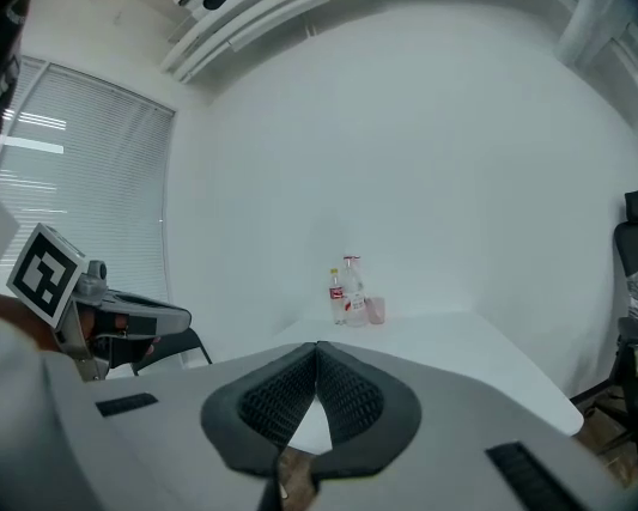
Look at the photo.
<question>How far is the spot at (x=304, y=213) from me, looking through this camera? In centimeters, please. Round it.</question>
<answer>85 centimeters.</answer>
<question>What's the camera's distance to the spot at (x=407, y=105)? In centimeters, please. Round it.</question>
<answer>Roughly 64 centimeters.</answer>
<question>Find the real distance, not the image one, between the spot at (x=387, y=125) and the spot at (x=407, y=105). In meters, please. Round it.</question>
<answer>Approximately 0.15 meters.</answer>
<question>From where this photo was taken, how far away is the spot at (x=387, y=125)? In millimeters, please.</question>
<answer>Looks like 685 millimeters.</answer>
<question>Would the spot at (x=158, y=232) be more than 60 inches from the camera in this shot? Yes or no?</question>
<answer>no</answer>
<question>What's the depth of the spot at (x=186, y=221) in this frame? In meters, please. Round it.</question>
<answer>1.07 meters or so.</answer>
